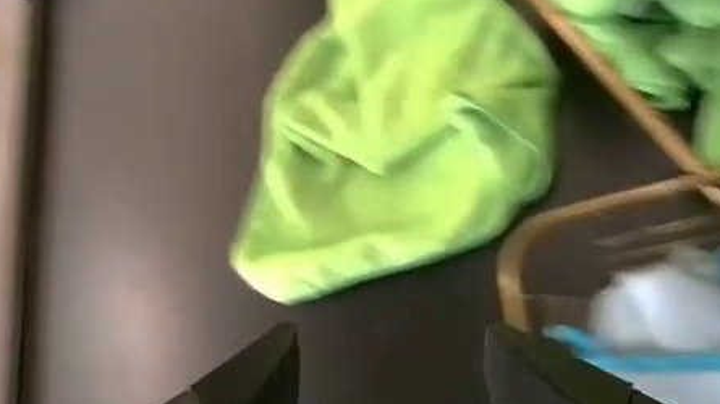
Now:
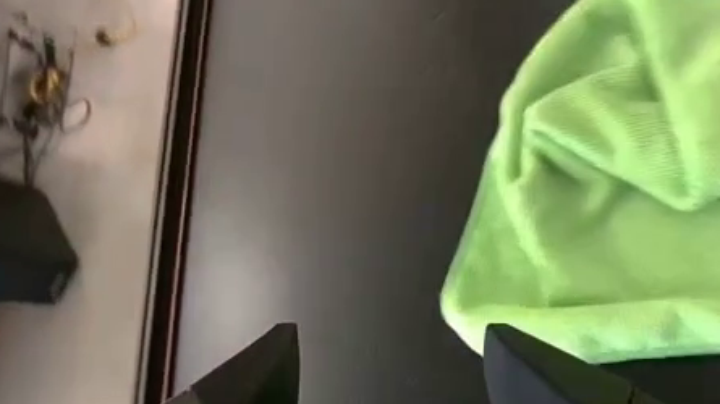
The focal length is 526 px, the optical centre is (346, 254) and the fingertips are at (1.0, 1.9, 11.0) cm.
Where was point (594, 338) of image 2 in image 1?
[329, 268]
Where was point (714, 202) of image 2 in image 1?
[391, 167]
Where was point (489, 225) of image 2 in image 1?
[267, 199]
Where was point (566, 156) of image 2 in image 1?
[311, 144]
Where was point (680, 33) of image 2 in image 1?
[370, 53]
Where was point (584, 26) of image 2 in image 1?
[319, 51]
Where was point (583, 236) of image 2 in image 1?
[328, 201]
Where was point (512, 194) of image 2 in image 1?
[274, 174]
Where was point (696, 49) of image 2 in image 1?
[379, 65]
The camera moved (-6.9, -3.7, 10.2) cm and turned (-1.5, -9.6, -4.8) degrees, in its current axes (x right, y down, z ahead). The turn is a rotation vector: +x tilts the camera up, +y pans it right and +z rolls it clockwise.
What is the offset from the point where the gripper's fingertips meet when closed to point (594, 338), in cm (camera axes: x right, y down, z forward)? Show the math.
Same point in image 1: (329, 268)
Lens distortion: small
Without the rotation = (329, 268) rotated by (1.5, 9.6, 4.8) degrees = (417, 257)
Parallax in x = 417 - 594 = -177 px
Pixels from centre = 417 - 346 = 71 px
Depth = (focal length · move right - pixels from centre · move ahead) / parallax = (526 · (-6.9) - 71 · 10.2) / (-177) = (-3629.4 - 724.2) / (-177) = -4353.6 / (-177) = 24.6 cm
Right of the camera = (x - centre x) · depth / focal length = (594 - 346) · 24.6 / 526 = 11.6 cm
Down from the camera = (y - centre y) · depth / focal length = (338 - 254) · 24.6 / 526 = 3.9 cm
From the fingertips = (right, down, depth) - fingertips = (11.6, 3.9, 24.6) - (1.0, 1.9, 11.0) = (10.6, 2.0, 13.6) cm
Between the fingers? no
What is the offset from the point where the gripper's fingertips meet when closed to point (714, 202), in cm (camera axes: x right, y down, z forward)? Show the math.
Same point in image 1: (391, 167)
Lens distortion: small
Without the rotation = (391, 167) rotated by (1.5, 9.6, 4.8) degrees = (490, 158)
Parallax in x = 490 - 714 = -224 px
Pixels from centre = 490 - 346 = 144 px
Depth = (focal length · move right - pixels from centre · move ahead) / parallax = (526 · (-6.9) - 144 · 10.2) / (-224) = (-3629.4 - 1468.8) / (-224) = -5098.2 / (-224) = 22.8 cm
Right of the camera ≈ 16.2 cm
Down from the camera ≈ -2.3 cm
From the fingertips = (right, down, depth) - fingertips = (16.2, -2.3, 22.8) - (1.0, 1.9, 11.0) = (15.2, -4.2, 11.8) cm
Between the fingers? no
